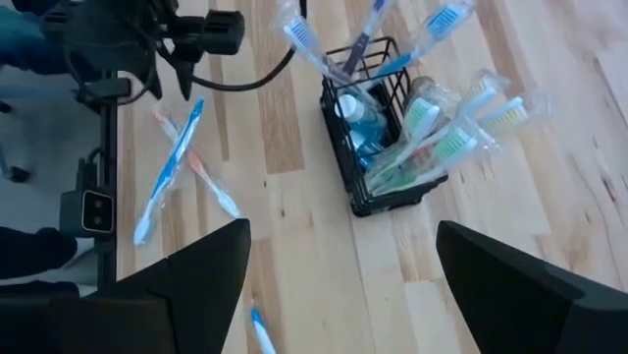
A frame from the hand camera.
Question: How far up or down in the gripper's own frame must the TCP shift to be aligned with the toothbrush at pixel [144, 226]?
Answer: down: 127 mm

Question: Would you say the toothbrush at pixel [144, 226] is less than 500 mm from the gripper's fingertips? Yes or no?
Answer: yes

